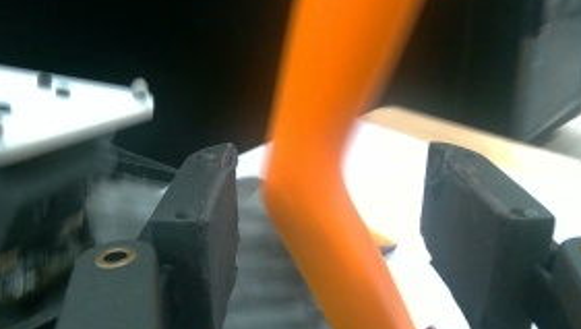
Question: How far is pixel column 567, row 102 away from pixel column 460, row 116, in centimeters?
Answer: I'd say 64.2 cm.

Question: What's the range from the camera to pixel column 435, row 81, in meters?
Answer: I'd estimate 1.473 m.

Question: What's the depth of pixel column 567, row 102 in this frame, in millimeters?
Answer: That's 1803 mm.

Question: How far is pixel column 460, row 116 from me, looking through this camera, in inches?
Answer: I'd estimate 59.0 in.

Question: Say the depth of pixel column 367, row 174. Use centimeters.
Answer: Maybe 50.1 cm.

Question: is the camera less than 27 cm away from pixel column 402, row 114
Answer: No

